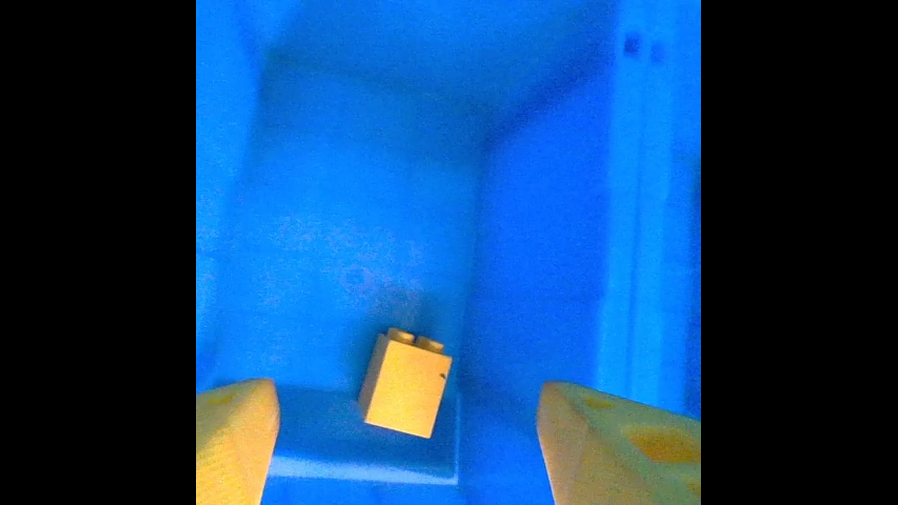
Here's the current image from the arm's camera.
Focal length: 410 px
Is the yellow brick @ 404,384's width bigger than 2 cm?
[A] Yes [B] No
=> [A] Yes
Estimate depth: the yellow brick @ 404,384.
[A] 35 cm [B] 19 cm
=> [B] 19 cm
